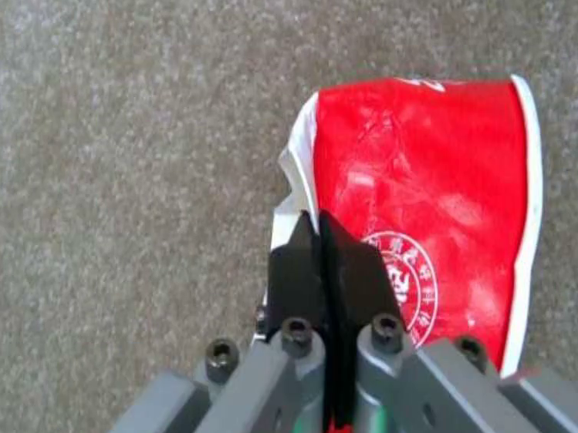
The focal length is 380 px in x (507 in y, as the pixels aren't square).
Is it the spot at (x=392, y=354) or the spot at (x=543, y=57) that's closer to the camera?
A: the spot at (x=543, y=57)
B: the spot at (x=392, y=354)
B
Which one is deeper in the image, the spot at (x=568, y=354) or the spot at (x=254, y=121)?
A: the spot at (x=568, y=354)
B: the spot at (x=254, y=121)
B
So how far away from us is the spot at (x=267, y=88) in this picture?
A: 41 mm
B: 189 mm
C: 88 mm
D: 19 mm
B
